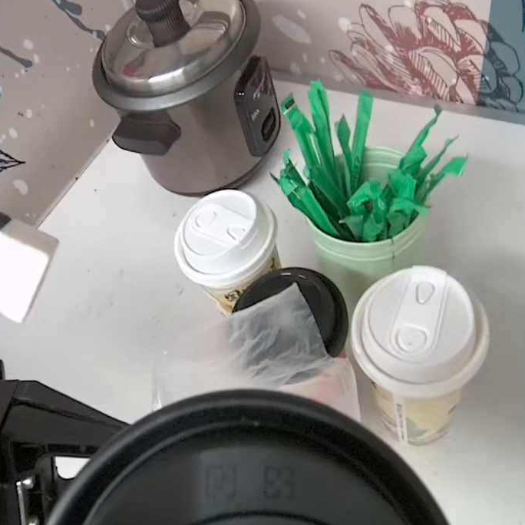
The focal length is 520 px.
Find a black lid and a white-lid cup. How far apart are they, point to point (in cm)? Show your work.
Black lid: at (322, 296), depth ≈ 37.4 cm
White-lid cup: at (419, 325), depth ≈ 34.2 cm
Offset across the image ≈ 6.2 cm
Depth offset = 37.4 - 34.2 = 3.2 cm
Straight-line distance = √(offset across the image² + depth offset²) = √(6.2² + 3.2²) = 7.0 cm
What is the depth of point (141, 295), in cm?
65.8
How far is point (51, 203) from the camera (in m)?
0.87
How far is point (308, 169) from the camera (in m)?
0.46
